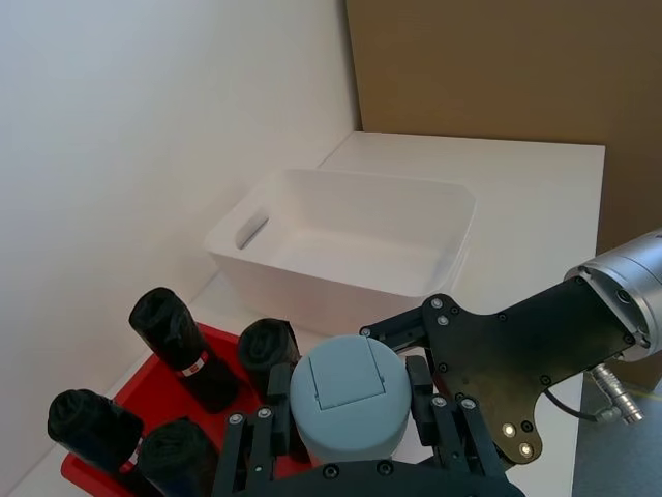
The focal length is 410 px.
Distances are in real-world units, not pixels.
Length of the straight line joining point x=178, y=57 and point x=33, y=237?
27.0 cm
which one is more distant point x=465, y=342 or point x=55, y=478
point x=55, y=478
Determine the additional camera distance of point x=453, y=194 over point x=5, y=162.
13.5 cm
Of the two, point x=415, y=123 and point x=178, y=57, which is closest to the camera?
point x=178, y=57
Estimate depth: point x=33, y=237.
39.6 cm
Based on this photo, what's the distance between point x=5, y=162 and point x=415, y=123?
69.4 cm
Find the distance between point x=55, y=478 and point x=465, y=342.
46.2 cm
